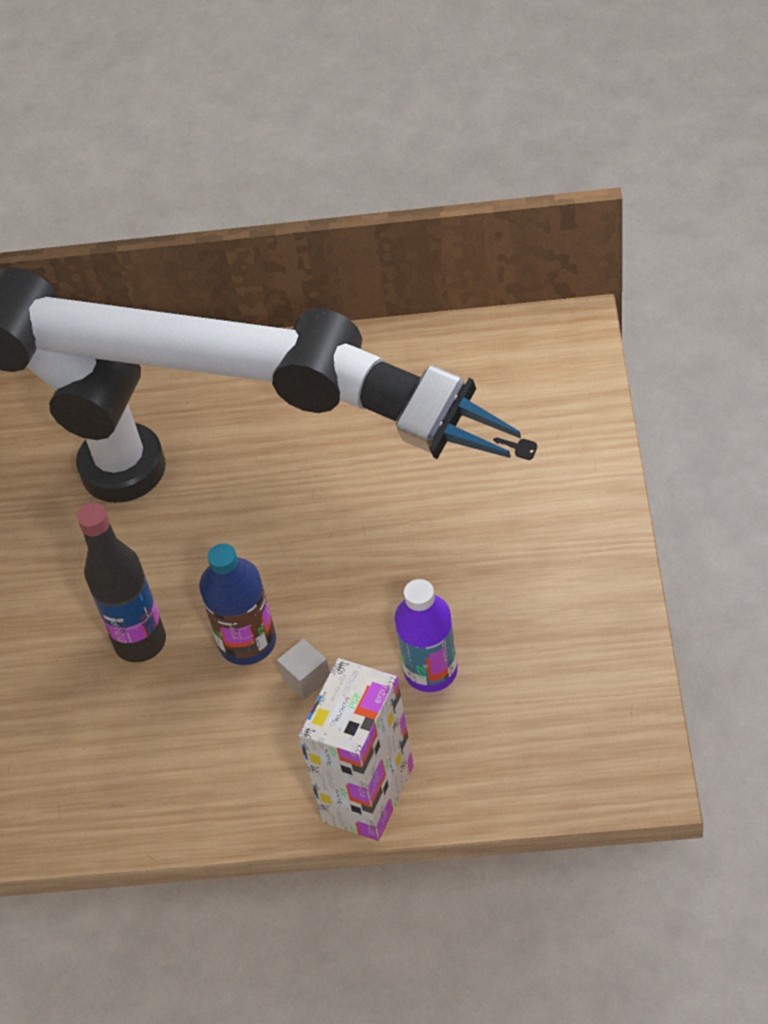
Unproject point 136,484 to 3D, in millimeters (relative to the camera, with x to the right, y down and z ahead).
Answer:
(-291, -32, 2068)

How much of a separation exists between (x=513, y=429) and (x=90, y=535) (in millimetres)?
455

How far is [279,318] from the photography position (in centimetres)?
222.6

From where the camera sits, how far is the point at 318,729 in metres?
1.666

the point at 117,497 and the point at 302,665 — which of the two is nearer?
the point at 302,665

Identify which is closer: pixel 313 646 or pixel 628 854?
pixel 313 646

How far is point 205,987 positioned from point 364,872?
0.270 m

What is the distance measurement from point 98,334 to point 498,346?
20.66 inches

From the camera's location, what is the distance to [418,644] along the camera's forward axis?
181.2 centimetres

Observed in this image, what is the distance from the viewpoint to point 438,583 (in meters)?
1.971

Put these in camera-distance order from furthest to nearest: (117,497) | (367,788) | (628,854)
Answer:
(628,854) > (117,497) > (367,788)

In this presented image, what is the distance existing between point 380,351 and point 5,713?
2.123 feet

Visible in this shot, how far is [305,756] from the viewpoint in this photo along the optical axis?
1.695 metres

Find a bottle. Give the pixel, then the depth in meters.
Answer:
(120, 589), 1.840 meters

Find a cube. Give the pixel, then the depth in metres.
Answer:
(304, 668), 1.874 metres

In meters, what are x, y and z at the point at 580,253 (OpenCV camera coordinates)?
(0.241, -0.317, 2.157)

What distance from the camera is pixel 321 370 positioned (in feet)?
6.206

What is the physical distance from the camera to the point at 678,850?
2451 millimetres

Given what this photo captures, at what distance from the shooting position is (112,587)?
1.837m
